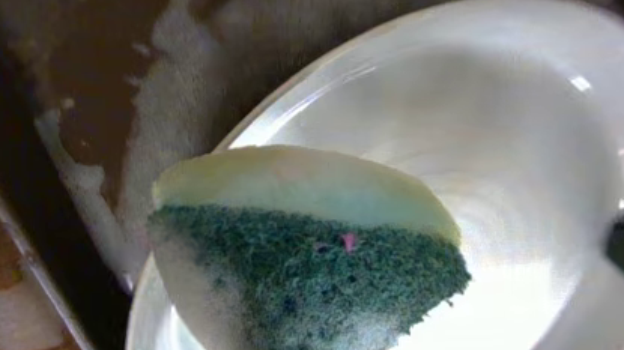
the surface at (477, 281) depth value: 18.0 cm
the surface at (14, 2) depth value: 10.7 cm
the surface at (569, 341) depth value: 20.5 cm
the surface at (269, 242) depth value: 7.6 cm
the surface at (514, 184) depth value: 16.6 cm
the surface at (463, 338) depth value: 19.1 cm
